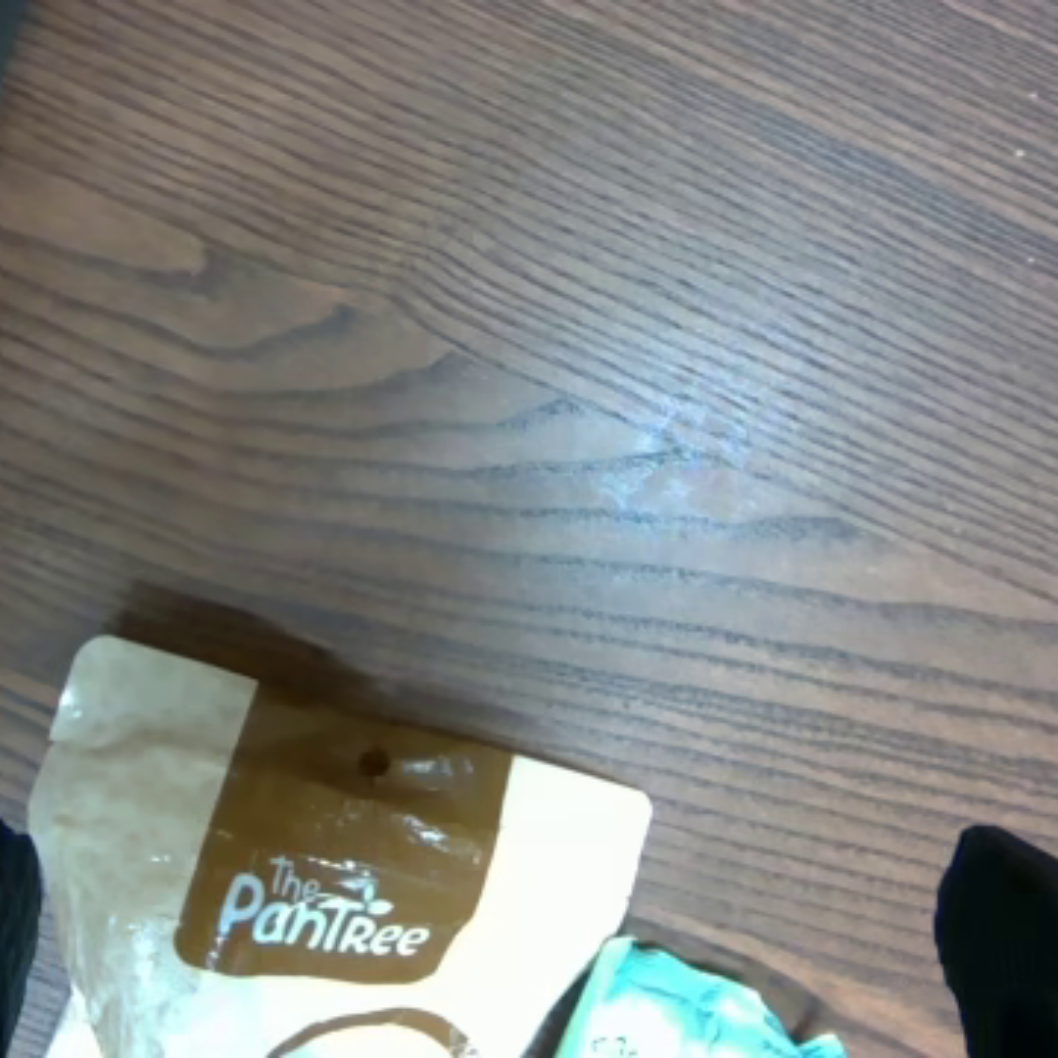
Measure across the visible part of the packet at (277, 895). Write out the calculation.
True size ≈ 14.3 cm
Edges: (29, 824), (571, 980)
Apparent size = √((571 - 29)² + (980 - 824)²) = 564 px
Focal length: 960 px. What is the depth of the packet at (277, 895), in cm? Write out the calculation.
Depth = focal length · true size / apparent size = 960 · 14.3 / 564 = 24.3 cm
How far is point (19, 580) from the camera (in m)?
0.248
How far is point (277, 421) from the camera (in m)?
0.248
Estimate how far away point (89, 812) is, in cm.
22.4
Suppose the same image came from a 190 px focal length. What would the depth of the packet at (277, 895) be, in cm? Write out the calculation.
Depth = focal length · true size / apparent size = 190 · 14.3 / 564 = 4.8 cm
